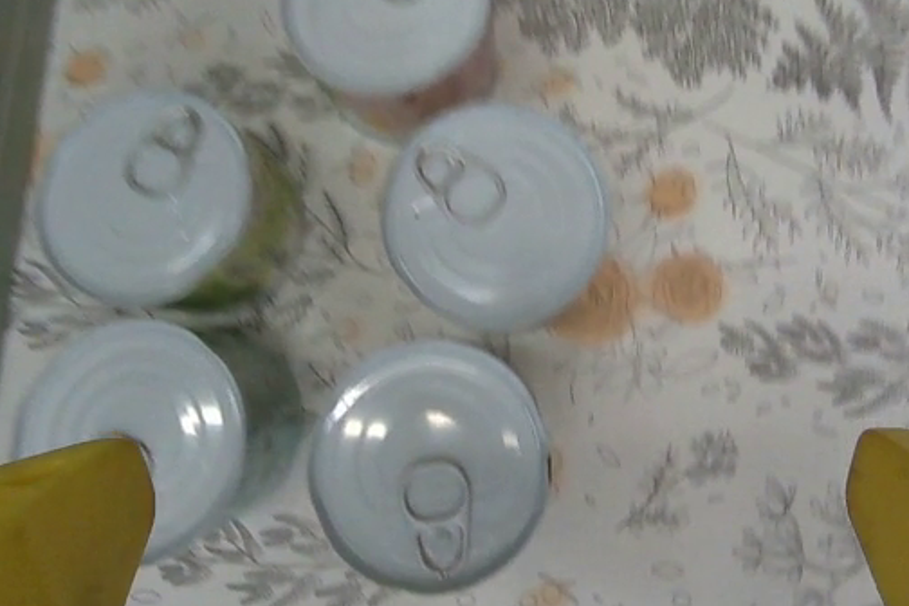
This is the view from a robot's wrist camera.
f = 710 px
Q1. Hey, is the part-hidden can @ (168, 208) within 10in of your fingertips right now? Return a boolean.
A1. true

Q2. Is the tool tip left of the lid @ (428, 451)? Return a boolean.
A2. false

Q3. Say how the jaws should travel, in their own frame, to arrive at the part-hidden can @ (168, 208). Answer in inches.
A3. 4 left; 1 down; 6 forward

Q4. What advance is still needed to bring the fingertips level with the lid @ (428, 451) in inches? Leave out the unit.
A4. 4

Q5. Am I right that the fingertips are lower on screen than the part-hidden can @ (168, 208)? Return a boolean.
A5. true

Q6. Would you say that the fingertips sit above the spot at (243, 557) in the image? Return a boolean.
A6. true

